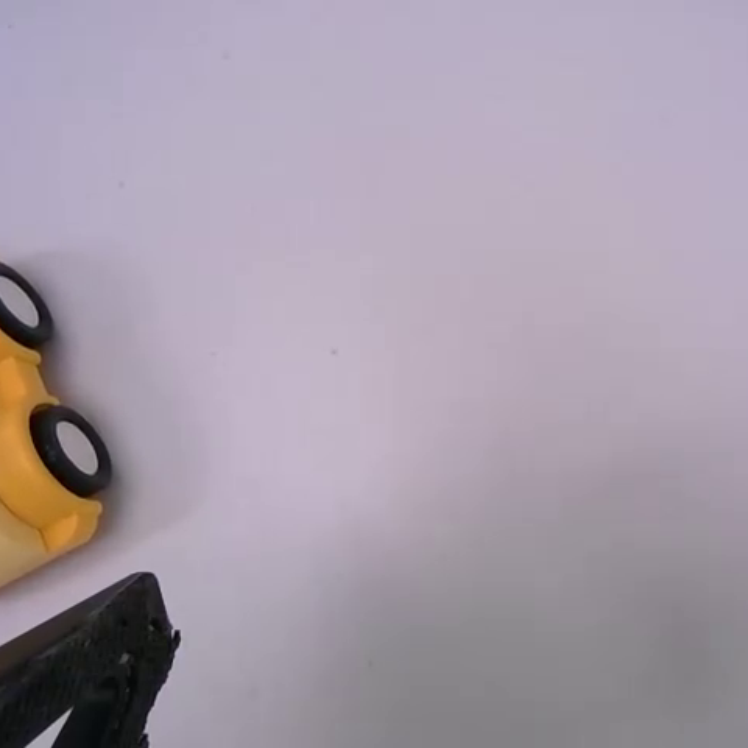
the yellow car offset from the jaw tips along pointing direction (centimetres): 5.3
side shift to align with the yellow car (centimetres; count right as positive): -10.5
